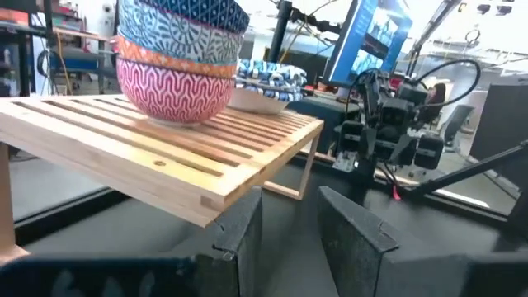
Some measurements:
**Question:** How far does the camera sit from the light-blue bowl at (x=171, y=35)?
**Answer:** 225 mm from the camera.

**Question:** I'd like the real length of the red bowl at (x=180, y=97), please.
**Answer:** I'd say 103 mm.

